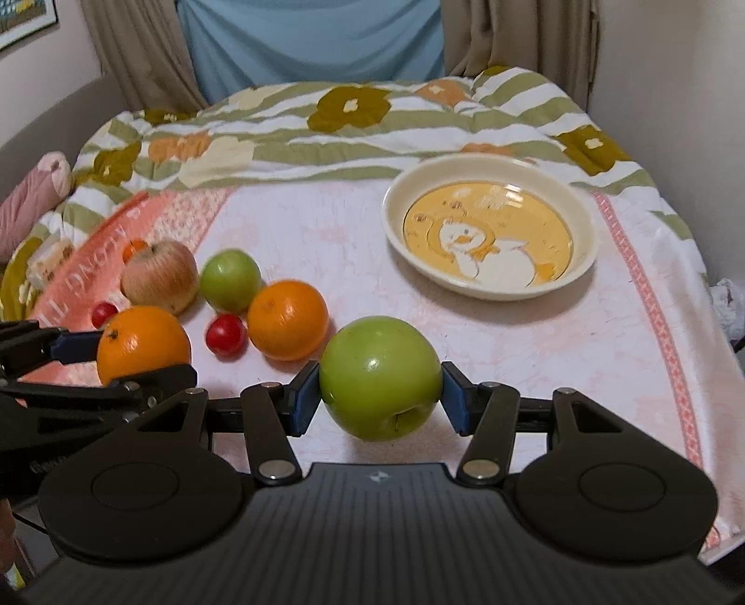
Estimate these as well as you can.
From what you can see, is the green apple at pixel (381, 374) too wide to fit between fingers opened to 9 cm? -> nope
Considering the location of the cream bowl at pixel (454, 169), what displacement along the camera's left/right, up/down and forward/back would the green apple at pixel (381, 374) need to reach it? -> right 8.2 cm, up 15.7 cm, forward 24.1 cm
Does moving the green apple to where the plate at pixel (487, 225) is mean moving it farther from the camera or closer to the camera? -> farther
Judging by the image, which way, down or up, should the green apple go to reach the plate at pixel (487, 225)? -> up
